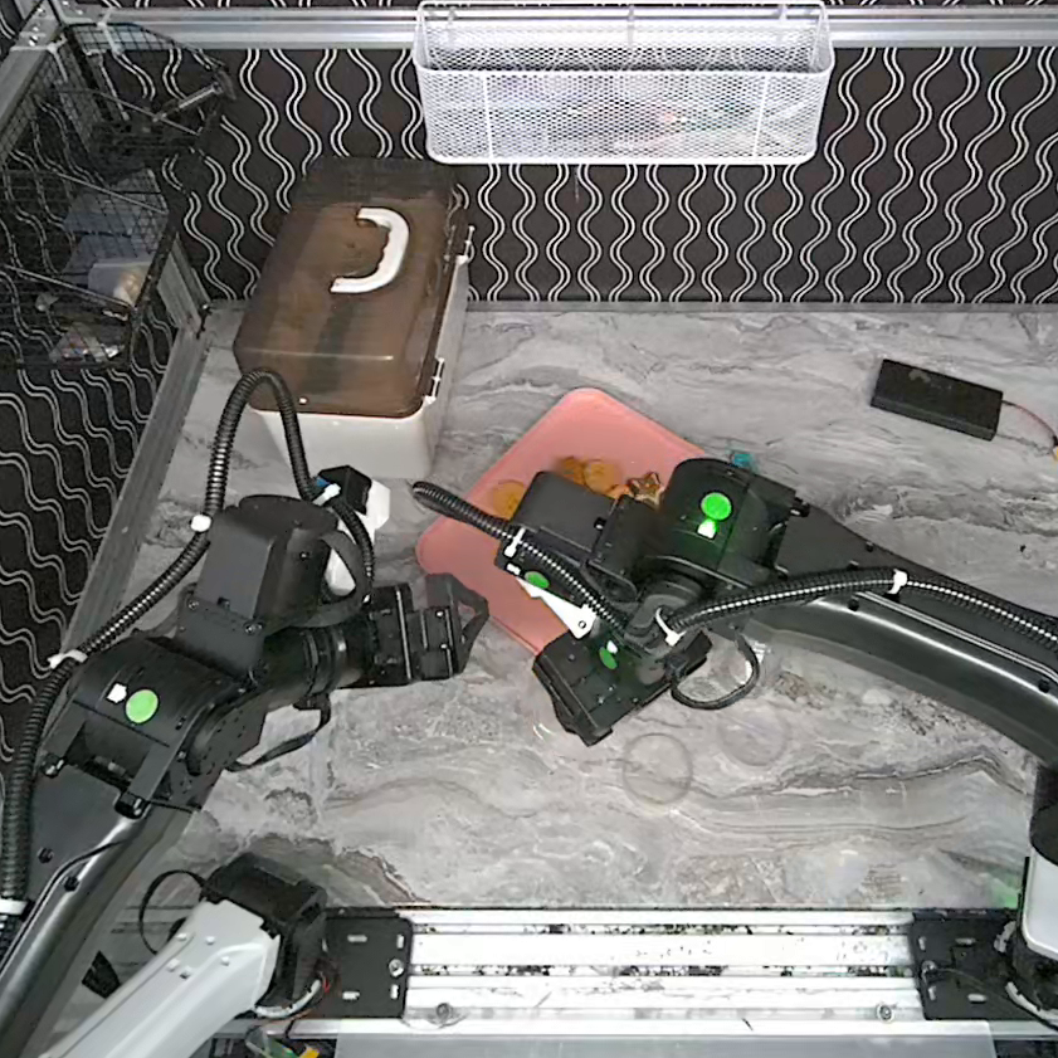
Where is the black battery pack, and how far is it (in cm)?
(911, 391), 112.0 cm
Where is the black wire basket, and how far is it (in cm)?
(49, 219), 95.6 cm
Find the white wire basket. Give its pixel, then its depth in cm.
(576, 72), 60.8 cm
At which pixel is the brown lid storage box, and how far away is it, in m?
(357, 292), 0.963 m
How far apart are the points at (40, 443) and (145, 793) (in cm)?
62.3
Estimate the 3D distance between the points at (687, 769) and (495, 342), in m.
0.57
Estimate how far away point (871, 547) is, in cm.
47.3
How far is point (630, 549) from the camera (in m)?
0.52
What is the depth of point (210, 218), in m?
1.16
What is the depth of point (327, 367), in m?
1.01
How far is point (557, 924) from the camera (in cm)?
79.4
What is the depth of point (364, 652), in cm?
59.8
